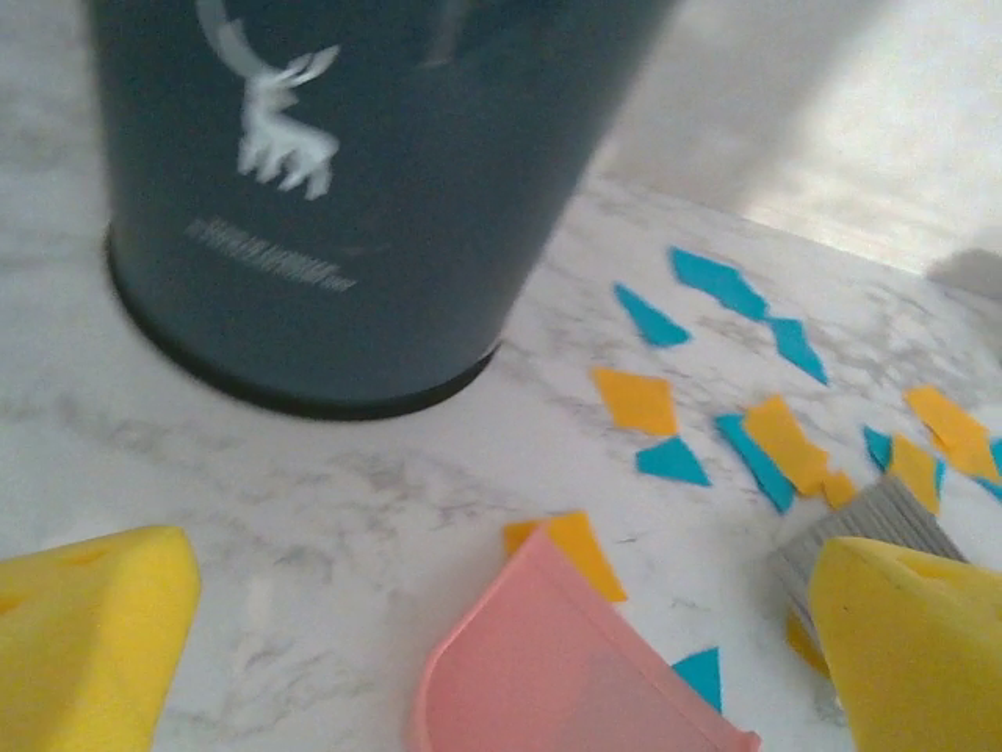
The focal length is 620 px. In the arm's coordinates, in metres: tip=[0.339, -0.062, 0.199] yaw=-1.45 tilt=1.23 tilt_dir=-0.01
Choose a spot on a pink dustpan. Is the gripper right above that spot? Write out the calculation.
Pink dustpan: pixel (540, 672)
Spot straight below the gripper: (324, 744)
Offset right in the picture ≈ 0.091 m
Offset up in the picture ≈ 0.035 m
Picture right, in the arm's axes = (cos(yaw), sin(yaw)) = (cos(-1.45), sin(-1.45)) = (0.121, -0.993)
Picture up, in the arm's axes = (-sin(yaw), cos(yaw)) = (0.993, 0.121)
Move = offset right · picture right + offset up · picture up = 0.091 · (0.121, -0.993) + 0.035 · (0.993, 0.121) = (0.046, -0.086) m
Goal = tip + move = (0.339, -0.062) + (0.046, -0.086) = (0.385, -0.148) m
Distance to move = √(0.046² + (-0.086)²) = 0.098 m
Lined up (within 0.02 m)? 0.098 ≥ 0.02, so no
